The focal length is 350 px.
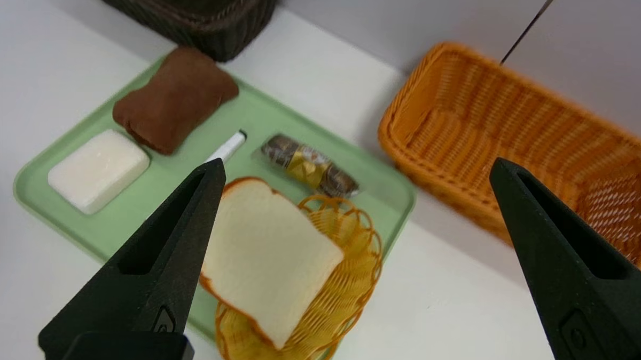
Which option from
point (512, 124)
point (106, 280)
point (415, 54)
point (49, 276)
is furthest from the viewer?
point (415, 54)

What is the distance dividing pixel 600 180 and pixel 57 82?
2.275ft

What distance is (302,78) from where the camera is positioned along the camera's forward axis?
19.34 inches

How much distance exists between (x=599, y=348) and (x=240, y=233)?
0.253 m

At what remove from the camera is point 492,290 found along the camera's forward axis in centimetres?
38.2

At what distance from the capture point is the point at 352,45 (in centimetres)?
53.0

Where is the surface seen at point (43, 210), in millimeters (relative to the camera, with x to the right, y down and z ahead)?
(-293, 32, 367)

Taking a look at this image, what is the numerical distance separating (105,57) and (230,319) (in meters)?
0.391

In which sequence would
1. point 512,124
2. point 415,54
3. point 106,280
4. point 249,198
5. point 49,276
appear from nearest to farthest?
point 106,280 → point 249,198 → point 49,276 → point 512,124 → point 415,54

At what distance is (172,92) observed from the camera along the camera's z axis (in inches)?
14.78

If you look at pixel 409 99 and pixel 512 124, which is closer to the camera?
pixel 409 99

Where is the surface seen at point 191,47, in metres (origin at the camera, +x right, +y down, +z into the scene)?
(-0.169, -0.175, 0.458)

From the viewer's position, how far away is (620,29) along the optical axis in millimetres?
333

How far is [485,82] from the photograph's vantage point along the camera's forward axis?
1.416ft

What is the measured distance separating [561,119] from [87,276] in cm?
55.6

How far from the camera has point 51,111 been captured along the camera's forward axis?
421 millimetres

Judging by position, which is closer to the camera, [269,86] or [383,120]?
[383,120]

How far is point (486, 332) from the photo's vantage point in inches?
14.23

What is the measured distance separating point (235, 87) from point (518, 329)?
0.434 m

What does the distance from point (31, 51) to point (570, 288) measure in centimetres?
60.8

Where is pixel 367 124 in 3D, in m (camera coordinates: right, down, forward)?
(0.063, -0.075, 0.468)

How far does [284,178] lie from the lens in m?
0.415

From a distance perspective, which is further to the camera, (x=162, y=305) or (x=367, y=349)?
(x=367, y=349)
